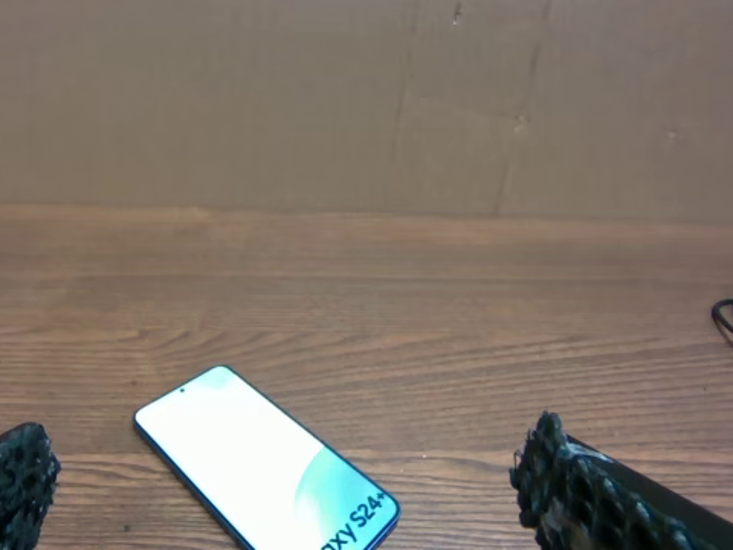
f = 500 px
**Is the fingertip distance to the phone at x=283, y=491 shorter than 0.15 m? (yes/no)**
No.

